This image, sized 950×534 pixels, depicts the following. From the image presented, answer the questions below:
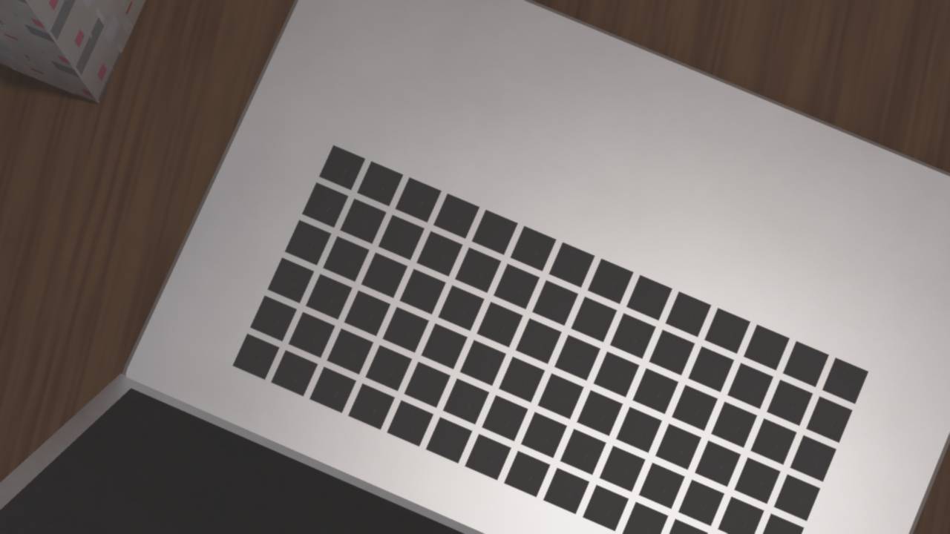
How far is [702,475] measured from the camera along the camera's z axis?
1.075 m

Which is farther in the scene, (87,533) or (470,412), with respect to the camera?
(470,412)

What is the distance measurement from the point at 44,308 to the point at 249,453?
126mm

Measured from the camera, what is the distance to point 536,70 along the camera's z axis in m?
1.111

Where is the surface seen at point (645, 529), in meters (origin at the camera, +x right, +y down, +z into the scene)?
(0.075, 0.116, 1.071)

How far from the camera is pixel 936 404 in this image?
1079mm

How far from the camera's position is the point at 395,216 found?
1099 mm

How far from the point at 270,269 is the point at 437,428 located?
105 mm

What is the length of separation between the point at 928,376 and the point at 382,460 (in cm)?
24.7

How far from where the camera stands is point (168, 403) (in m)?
1.080

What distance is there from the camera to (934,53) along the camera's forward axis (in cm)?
112.1

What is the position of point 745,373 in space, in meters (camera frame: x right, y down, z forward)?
(0.121, 0.048, 1.083)

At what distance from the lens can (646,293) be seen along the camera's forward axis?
1.090 metres

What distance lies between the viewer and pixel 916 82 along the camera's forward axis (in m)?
1.118

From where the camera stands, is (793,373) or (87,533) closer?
(87,533)

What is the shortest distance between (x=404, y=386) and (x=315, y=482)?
0.062m
